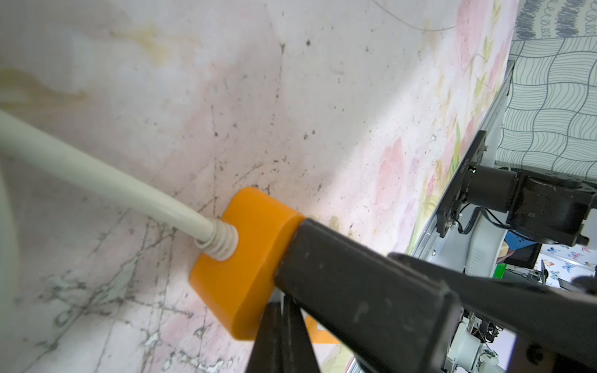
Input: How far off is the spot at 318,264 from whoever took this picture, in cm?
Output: Approximately 8.7cm.
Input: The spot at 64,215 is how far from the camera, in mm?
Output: Approximately 65mm.
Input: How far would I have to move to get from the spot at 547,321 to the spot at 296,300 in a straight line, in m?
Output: Approximately 0.090m.
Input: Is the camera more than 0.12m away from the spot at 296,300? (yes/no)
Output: No.
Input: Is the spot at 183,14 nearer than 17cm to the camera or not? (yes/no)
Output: Yes.
